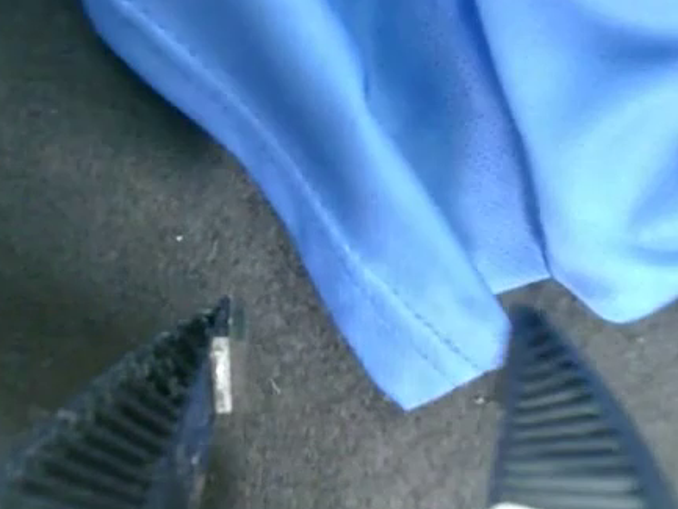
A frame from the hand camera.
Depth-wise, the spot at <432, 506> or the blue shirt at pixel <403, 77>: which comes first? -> The blue shirt at pixel <403, 77>
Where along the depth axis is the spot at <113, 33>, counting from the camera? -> About 5.4 inches
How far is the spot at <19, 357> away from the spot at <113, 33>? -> About 3.2 inches
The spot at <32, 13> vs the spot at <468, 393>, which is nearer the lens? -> The spot at <32, 13>
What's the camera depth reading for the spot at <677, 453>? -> About 7.5 inches
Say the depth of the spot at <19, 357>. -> About 6.5 inches
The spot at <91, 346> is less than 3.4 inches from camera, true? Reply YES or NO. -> NO
